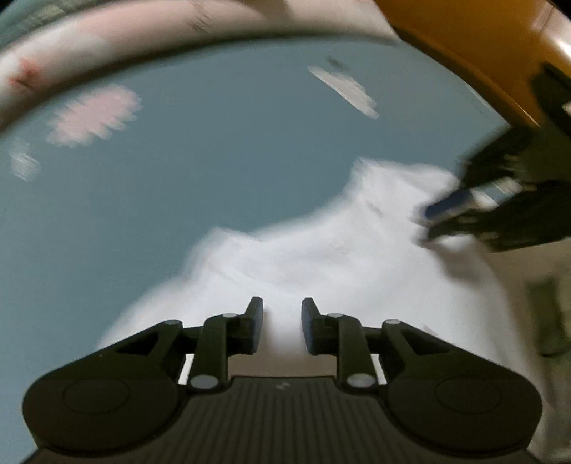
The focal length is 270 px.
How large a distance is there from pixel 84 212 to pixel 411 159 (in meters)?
0.473

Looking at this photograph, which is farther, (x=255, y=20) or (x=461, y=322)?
(x=255, y=20)

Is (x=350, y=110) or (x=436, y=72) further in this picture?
(x=436, y=72)

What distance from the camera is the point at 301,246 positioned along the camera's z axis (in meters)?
0.275

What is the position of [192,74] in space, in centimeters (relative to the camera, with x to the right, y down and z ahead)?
(-18.1, -32.2, 43.1)

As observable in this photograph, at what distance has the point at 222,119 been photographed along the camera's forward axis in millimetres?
370

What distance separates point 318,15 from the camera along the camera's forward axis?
0.520 metres

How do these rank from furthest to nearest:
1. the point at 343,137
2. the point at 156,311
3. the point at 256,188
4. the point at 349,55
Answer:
1. the point at 349,55
2. the point at 343,137
3. the point at 256,188
4. the point at 156,311

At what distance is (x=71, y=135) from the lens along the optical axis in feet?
1.101

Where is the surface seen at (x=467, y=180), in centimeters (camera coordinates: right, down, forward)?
(17.4, -5.5, 20.5)

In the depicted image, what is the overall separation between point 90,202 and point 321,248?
0.301m

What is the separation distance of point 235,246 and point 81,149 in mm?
328

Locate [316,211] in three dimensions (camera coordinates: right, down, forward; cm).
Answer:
(3.6, -3.1, 30.2)

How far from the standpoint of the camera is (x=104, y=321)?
0.723 ft

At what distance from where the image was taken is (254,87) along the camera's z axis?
0.419 metres

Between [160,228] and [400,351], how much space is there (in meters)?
0.272

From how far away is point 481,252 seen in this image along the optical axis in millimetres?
284

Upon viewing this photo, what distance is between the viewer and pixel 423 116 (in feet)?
1.417

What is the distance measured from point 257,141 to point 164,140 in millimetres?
138

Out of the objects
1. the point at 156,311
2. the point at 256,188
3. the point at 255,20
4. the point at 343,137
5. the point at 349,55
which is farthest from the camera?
the point at 349,55

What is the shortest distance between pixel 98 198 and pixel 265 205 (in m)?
0.224

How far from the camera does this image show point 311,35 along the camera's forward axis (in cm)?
56.1

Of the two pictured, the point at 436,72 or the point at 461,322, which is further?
the point at 436,72
